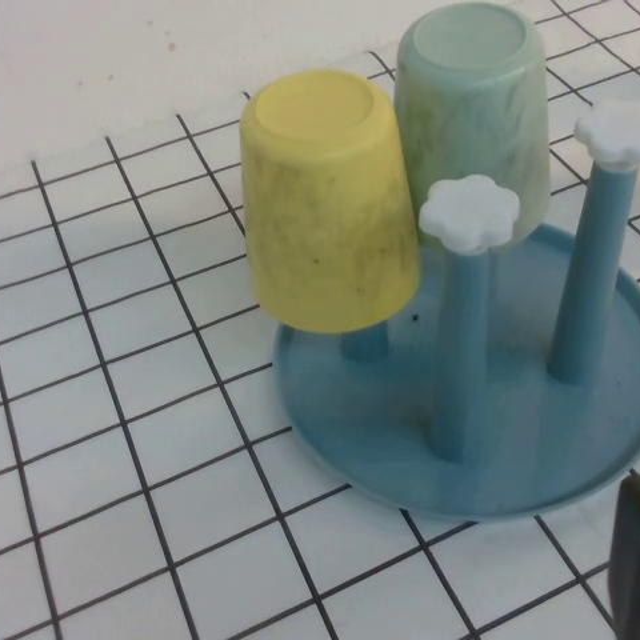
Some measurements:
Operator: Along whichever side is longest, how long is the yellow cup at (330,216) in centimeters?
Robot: Approximately 10.6 cm.
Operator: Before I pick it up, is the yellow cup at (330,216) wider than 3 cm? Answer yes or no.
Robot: Yes.
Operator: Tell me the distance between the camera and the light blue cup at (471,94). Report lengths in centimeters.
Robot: Approximately 31.6 cm.
